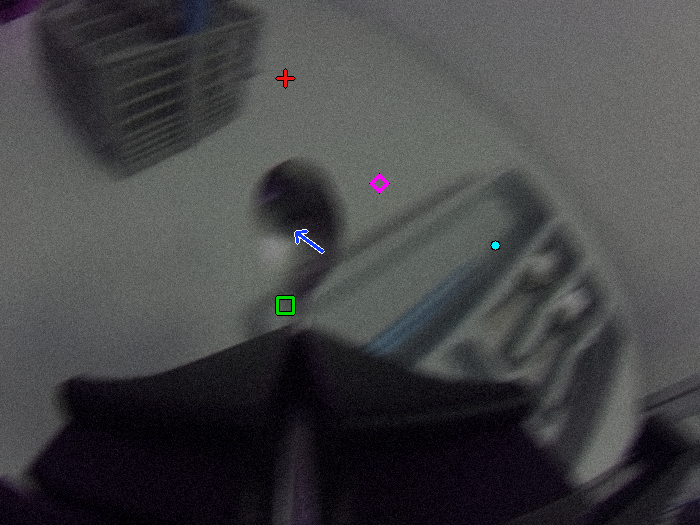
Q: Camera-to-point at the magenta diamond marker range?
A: ~33.5 cm
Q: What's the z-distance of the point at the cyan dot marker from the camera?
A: ~36.1 cm
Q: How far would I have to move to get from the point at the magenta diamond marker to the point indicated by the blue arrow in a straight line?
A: ~24.8 cm
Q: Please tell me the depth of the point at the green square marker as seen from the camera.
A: ~19.8 cm
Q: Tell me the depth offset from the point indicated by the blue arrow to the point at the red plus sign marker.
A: ~27.2 cm
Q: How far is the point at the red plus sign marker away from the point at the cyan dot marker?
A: ~33.2 cm
